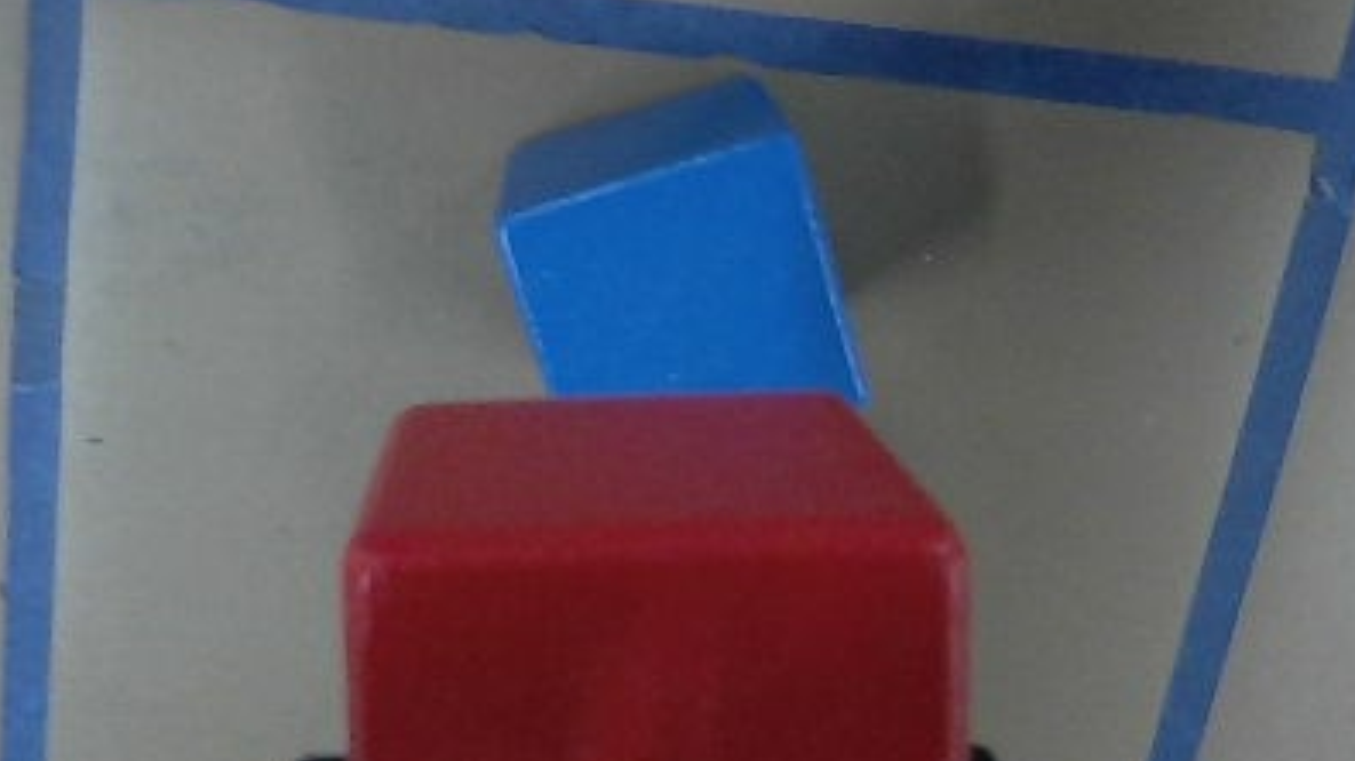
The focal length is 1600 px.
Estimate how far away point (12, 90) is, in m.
0.295
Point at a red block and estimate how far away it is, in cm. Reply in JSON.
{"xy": [663, 759], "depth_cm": 12.8}
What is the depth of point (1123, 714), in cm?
32.8
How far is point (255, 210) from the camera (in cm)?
30.1
